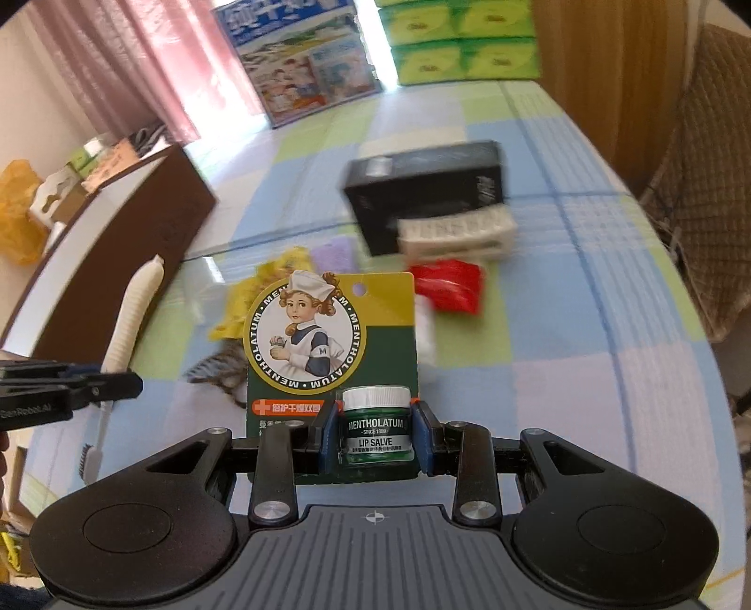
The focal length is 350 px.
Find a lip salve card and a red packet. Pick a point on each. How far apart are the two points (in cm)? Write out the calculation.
Lip salve card: at (329, 333), depth ≈ 14.9 cm
Red packet: at (452, 285), depth ≈ 23.8 cm
Gap in the image plane ≈ 7.9 cm
Depth gap = 23.8 - 14.9 = 8.9 cm
Total distance = √(gap in the image plane² + depth gap²) = √(7.9² + 8.9²) = 11.9 cm
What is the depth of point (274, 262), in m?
0.32
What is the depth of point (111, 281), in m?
0.30
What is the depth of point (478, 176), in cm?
23.4
